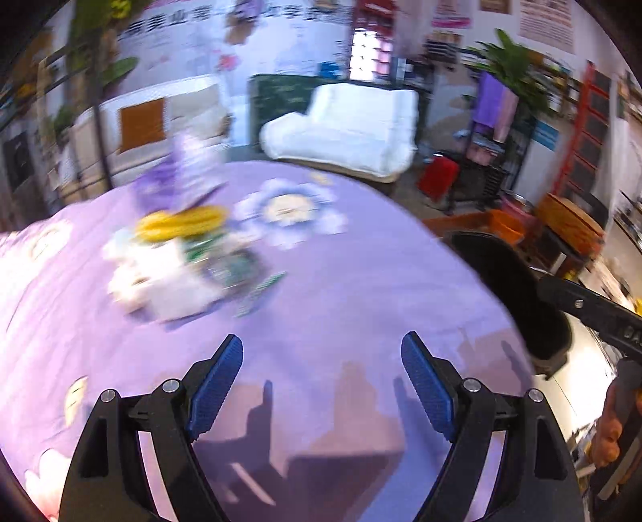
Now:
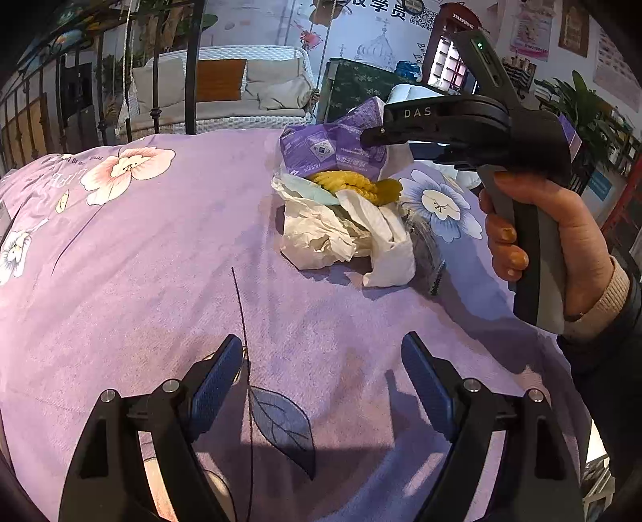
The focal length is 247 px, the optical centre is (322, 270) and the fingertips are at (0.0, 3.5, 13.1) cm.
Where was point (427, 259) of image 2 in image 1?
[229, 280]
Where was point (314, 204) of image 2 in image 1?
[124, 256]
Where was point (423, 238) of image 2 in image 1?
[221, 261]
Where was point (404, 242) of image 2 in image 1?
[169, 276]
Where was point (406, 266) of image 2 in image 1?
[188, 295]
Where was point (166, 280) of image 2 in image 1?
[52, 338]
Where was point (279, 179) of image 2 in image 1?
[112, 238]
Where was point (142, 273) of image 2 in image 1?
[43, 334]
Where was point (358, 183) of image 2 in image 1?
[154, 224]
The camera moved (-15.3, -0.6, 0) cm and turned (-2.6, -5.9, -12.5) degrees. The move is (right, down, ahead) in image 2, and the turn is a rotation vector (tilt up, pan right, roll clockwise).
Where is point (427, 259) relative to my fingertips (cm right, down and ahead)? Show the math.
Match in image 1: (229, 280)
Lens distortion: small
Corrected for the turn = (229, 280) rotated by (2.6, 5.9, 12.5) degrees = (258, 252)
Parallax in x = 258 - 427 = -169 px
Pixels from centre = 258 - 322 = -64 px
Depth = (focal length * move right - pixels from centre * move ahead) / parallax = (247 * (-15.3) - (-64) * 0) / (-169) = (-3779.1 - 0) / (-169) = -3779.1 / (-169) = 22.4 cm
Right of the camera ≈ 10.2 cm
Down from the camera ≈ -1.1 cm
From the fingertips = (right, down, depth) - fingertips = (10.2, -1.1, 22.4) - (0.0, 3.5, 13.1) = (10.2, -4.6, 9.3) cm
Between the fingers? no
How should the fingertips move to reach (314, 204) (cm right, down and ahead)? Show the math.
Match in image 1: (124, 256)
Lens distortion: too large to triangulate
Depth by eye ≈ 18.1 cm
Right of the camera = (x - centre x) * depth / focal length = (314 - 322) * 18.1 / 247 = -0.6 cm
Down from the camera = (y - centre y) * depth / focal length = (204 - 270) * 18.1 / 247 = -4.8 cm
From the fingertips = (right, down, depth) - fingertips = (-0.6, -4.8, 18.1) - (0.0, 3.5, 13.1) = (-0.6, -8.3, 5.0) cm
Between the fingers? no
